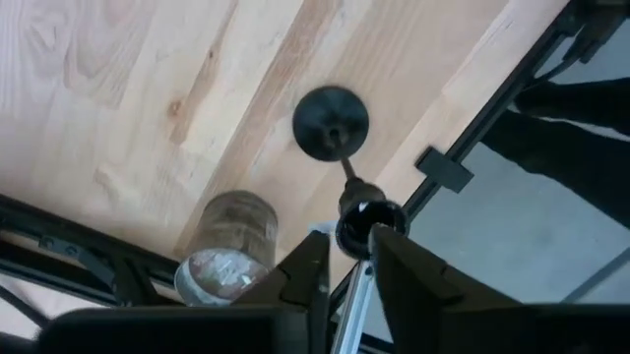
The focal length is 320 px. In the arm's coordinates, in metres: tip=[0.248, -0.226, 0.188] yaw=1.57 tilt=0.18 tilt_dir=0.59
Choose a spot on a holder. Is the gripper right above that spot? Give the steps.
Holder: pixel (331, 120)
Going straight down, the gripper lands at: (308, 99)
Offset right in the image ~ 0.020 m
Offset up in the image ~ -0.018 m
Image right, in the arm's axes = (cos(yaw), sin(yaw)) = (cos(1.57), sin(1.57)) = (0.001, 1.000)
Image up, in the arm's axes = (-sin(yaw), cos(yaw)) = (-1.000, 0.001)
Move = offset right * image right + offset up * image up = 0.020 * (0.001, 1.000) + (-0.018) * (-1.000, 0.001) = (0.018, 0.020) m
New position = tip + move = (0.248, -0.226) + (0.018, 0.020) = (0.266, -0.206) m
Distance to move = sqrt(0.018**2 + 0.020**2) = 0.027 m
Lined up (within 0.02 m)? 0.027 >= 0.02, so no
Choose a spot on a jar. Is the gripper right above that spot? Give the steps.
Jar: pixel (234, 231)
Going straight down, the gripper lands at: (308, 99)
Offset right in the image ~ -0.066 m
Offset up in the image ~ -0.090 m
Image right, in the arm's axes = (cos(yaw), sin(yaw)) = (cos(1.57), sin(1.57)) = (0.001, 1.000)
Image up, in the arm's axes = (-sin(yaw), cos(yaw)) = (-1.000, 0.001)
Move = offset right * image right + offset up * image up = -0.066 * (0.001, 1.000) + (-0.090) * (-1.000, 0.001) = (0.090, -0.066) m
New position = tip + move = (0.248, -0.226) + (0.090, -0.066) = (0.338, -0.292) m
Distance to move = sqrt(0.090**2 + (-0.066)**2) = 0.112 m
Lined up (within 0.02 m)? 0.112 >= 0.02, so no
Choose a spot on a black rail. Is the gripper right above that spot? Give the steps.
Black rail: pixel (492, 108)
Going straight down, the gripper lands at: (308, 99)
Offset right in the image ~ 0.167 m
Offset up in the image ~ -0.010 m
Image right, in the arm's axes = (cos(yaw), sin(yaw)) = (cos(1.57), sin(1.57)) = (0.001, 1.000)
Image up, in the arm's axes = (-sin(yaw), cos(yaw)) = (-1.000, 0.001)
Move = offset right * image right + offset up * image up = 0.167 * (0.001, 1.000) + (-0.010) * (-1.000, 0.001) = (0.010, 0.167) m
New position = tip + move = (0.248, -0.226) + (0.010, 0.167) = (0.258, -0.059) m
Distance to move = sqrt(0.010**2 + 0.167**2) = 0.167 m
Lined up (within 0.02 m)? 0.167 >= 0.02, so no
